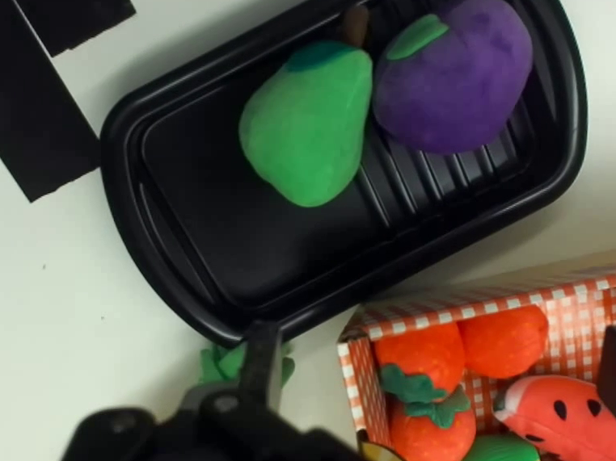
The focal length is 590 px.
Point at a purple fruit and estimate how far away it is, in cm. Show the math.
Location: (452, 73)
Opposite edges: (392, 41), (515, 104)
Span in pixels = √((515 − 392)² + (104 − 41)²) = 138 px
Physical span ≈ 6.6 cm
Depth = focal length × physical span ÷ span in pixels = 590 × 6.6 ÷ 138 = 28.2 cm
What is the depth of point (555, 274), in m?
0.316
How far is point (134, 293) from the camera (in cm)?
34.9
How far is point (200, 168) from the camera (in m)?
0.334
